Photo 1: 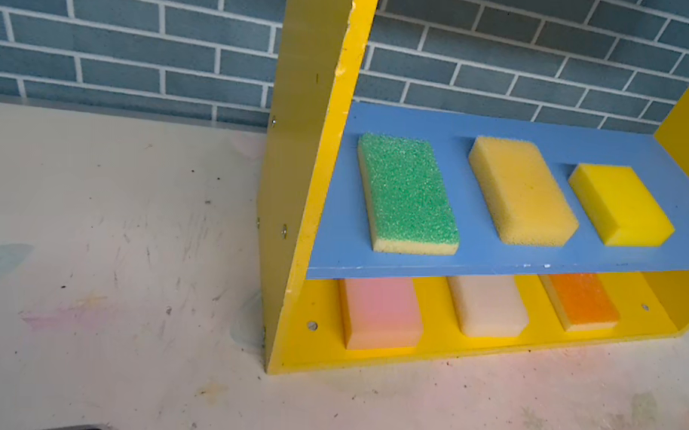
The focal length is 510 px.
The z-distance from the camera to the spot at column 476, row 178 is 48.1 centimetres.
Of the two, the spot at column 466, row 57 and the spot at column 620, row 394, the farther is the spot at column 466, row 57.
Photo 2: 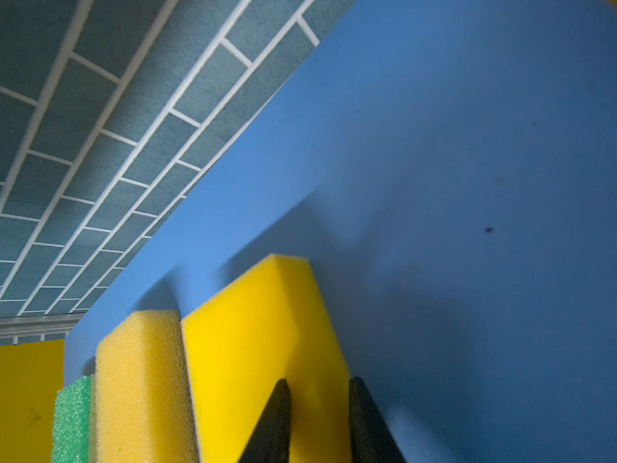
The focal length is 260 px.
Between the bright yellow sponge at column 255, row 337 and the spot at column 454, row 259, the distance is 8.0 centimetres.
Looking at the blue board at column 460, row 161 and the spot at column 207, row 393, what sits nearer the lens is the blue board at column 460, row 161.
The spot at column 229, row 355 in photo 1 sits 48.2 centimetres from the camera.
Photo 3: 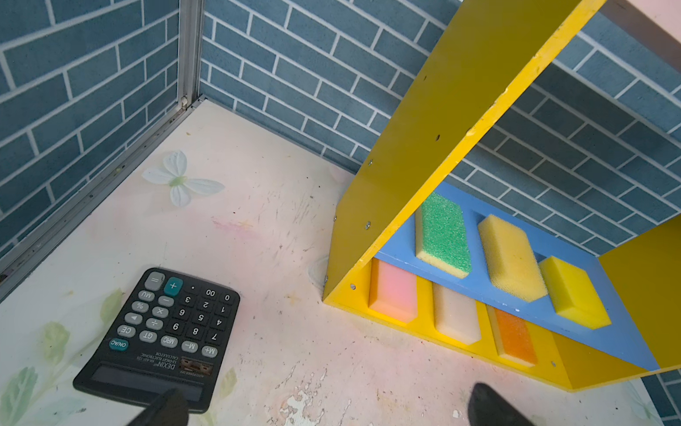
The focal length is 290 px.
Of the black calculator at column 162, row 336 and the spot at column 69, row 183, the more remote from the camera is the spot at column 69, row 183.
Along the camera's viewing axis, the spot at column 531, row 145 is 60.8 centimetres out.
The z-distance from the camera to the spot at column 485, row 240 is 44.4 centimetres.
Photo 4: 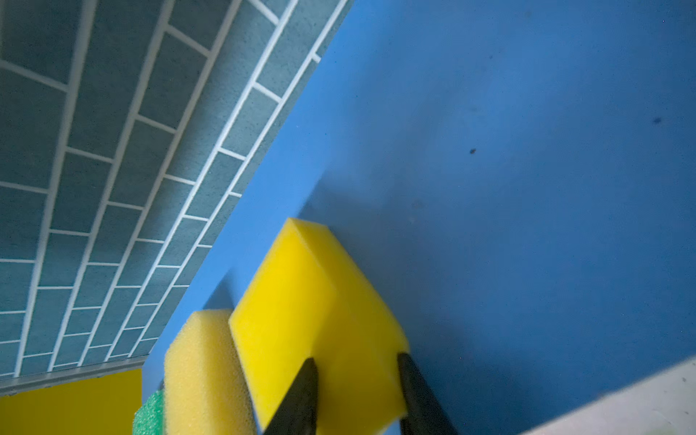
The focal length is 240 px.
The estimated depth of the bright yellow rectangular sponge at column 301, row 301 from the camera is 9.9 centimetres.
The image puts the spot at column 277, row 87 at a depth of 28.8 centimetres.
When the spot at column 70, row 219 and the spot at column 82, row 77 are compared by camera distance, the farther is the spot at column 70, row 219.
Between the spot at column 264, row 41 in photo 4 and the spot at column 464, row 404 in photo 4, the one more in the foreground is the spot at column 464, row 404 in photo 4.
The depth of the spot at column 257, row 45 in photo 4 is 25.0 centimetres.
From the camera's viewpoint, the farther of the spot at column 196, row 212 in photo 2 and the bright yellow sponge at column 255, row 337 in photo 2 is the spot at column 196, row 212 in photo 2.
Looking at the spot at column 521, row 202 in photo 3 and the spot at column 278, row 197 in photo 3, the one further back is the spot at column 521, row 202 in photo 3.
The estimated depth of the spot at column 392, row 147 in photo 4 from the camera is 11.7 centimetres.
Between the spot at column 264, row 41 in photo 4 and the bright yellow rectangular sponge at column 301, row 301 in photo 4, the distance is 26.4 centimetres.
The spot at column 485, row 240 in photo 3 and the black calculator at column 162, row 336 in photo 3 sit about 43.9 centimetres from each other.
